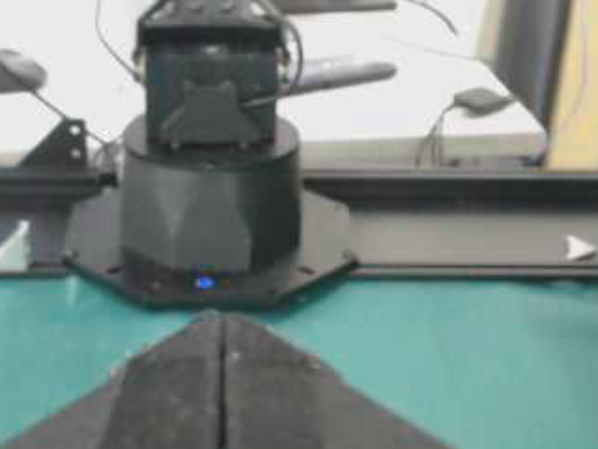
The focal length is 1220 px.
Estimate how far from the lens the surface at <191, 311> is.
about 75.7 cm
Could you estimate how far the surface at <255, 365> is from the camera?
about 13.1 cm
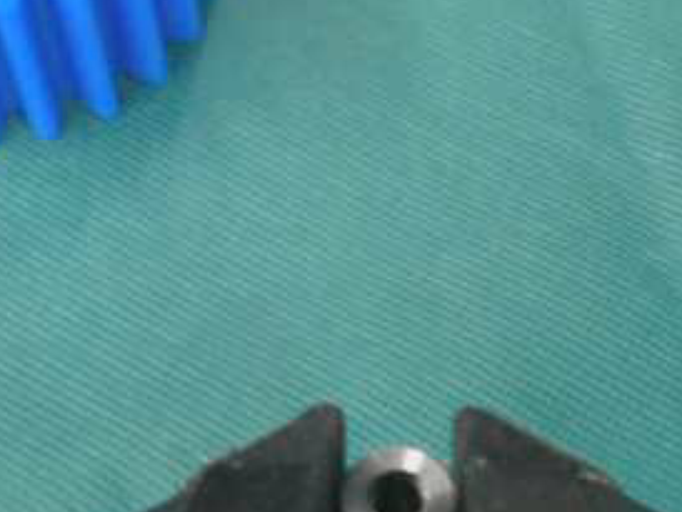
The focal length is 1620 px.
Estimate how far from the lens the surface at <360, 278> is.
about 23.0 cm
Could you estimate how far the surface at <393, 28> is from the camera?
about 25.5 cm
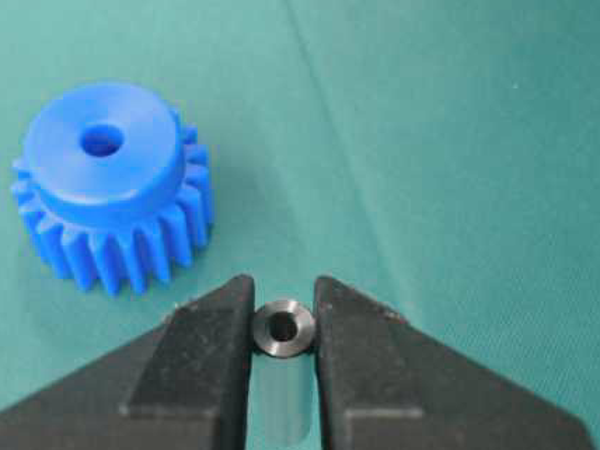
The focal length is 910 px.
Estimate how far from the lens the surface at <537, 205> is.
about 32.5 cm
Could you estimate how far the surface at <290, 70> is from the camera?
about 36.1 cm
